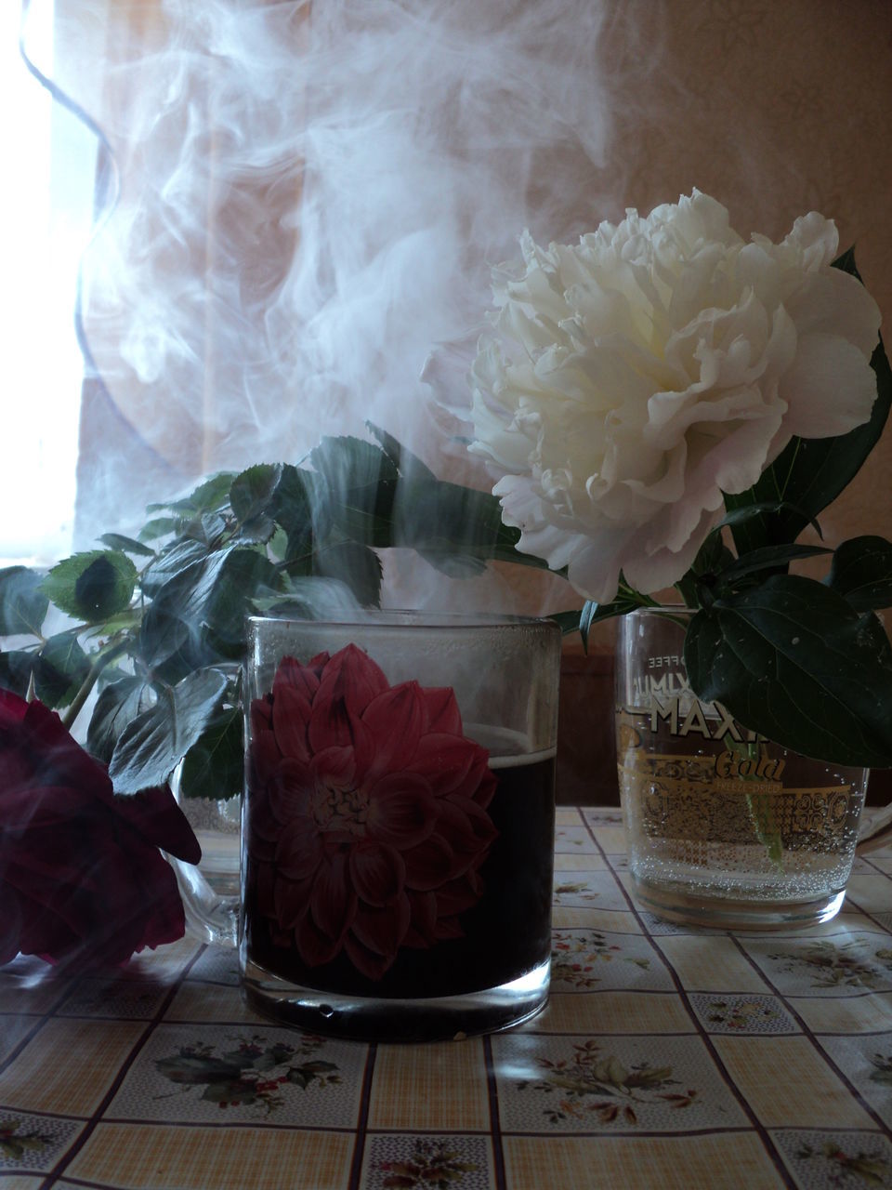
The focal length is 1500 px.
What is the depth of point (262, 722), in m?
0.376
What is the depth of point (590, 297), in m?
0.387
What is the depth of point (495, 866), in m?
0.367
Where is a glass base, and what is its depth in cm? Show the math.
Pixel: (396, 1010)
Endpoints: (246, 1002), (542, 1010)
Size in the image = √((542 - 246)² + (1010 - 1002)²) = 296 px
True size ≈ 7.2 cm
Distance from the camera = focal length · true size / size in the image = 1500 · 7.2 / 296 = 36.5 cm
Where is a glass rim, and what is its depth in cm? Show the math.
Pixel: (414, 620)
Endpoints: (245, 620), (559, 625)
Size in the image = √((559 - 245)² + (625 - 620)²) = 314 px
True size ≈ 8.1 cm
Distance from the camera = focal length · true size / size in the image = 1500 · 8.1 / 314 = 38.7 cm
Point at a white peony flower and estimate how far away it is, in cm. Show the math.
Pixel: (661, 383)
Endpoints: (504, 501), (835, 251)
Size in the image = √((835 - 504)² + (501 - 251)²) = 415 px
True size ≈ 10.7 cm
Distance from the camera = focal length · true size / size in the image = 1500 · 10.7 / 415 = 38.7 cm
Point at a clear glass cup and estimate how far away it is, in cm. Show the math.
Pixel: (400, 824)
Endpoints: (389, 1037), (407, 613)
Size in the image = √((407 - 389)² + (1037 - 613)²) = 424 px
True size ≈ 10.3 cm
Distance from the camera = focal length · true size / size in the image = 1500 · 10.3 / 424 = 36.4 cm
